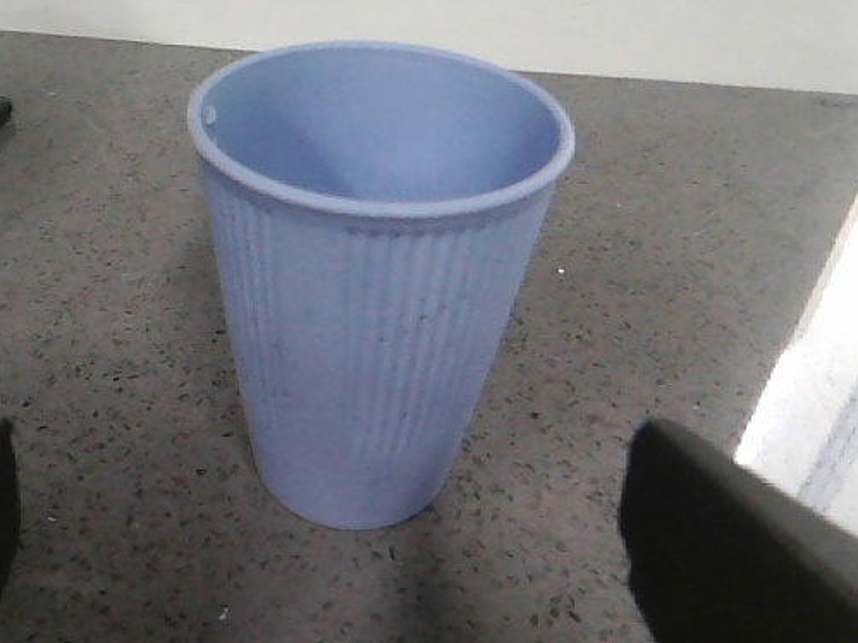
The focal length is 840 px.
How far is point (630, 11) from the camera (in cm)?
45.1
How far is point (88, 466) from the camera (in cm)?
23.3
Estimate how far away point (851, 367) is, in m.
0.287
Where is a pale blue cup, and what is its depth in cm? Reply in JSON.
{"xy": [379, 281], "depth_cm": 15.6}
